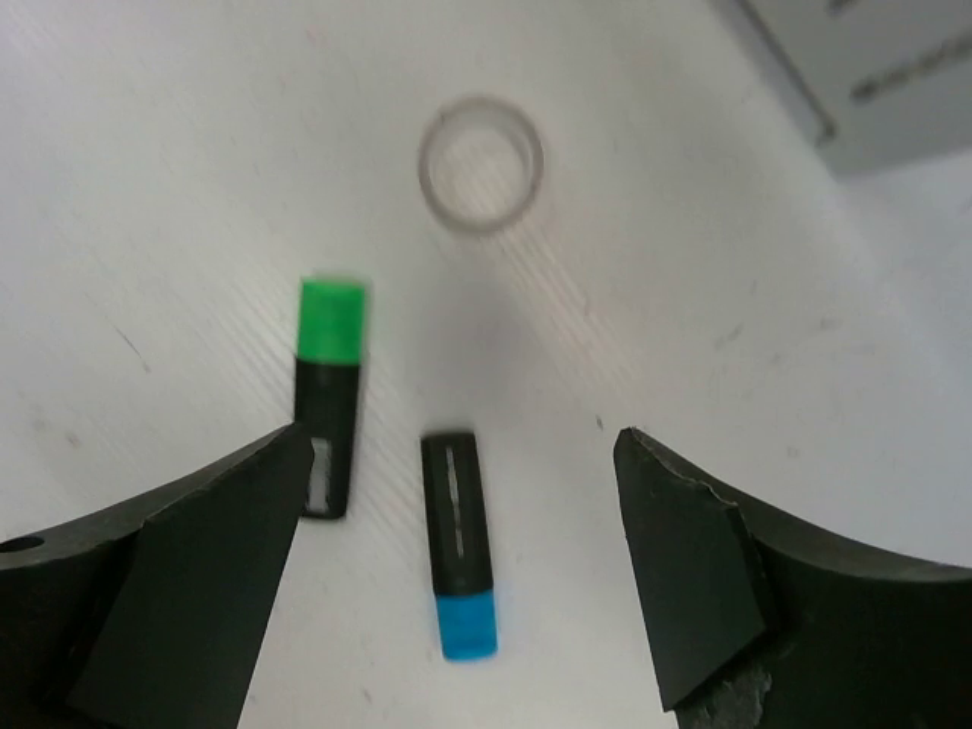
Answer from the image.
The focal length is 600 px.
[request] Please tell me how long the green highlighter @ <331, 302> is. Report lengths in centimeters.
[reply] 10.2 centimeters
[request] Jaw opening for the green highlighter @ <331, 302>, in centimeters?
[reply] 2.5 centimeters
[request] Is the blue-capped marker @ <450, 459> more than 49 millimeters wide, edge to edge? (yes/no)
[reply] no
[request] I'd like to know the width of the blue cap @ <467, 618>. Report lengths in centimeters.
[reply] 2.5 centimeters
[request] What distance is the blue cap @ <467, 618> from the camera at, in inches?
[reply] 10.3 inches
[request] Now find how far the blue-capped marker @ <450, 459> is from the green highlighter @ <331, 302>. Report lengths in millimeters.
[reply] 80 millimeters
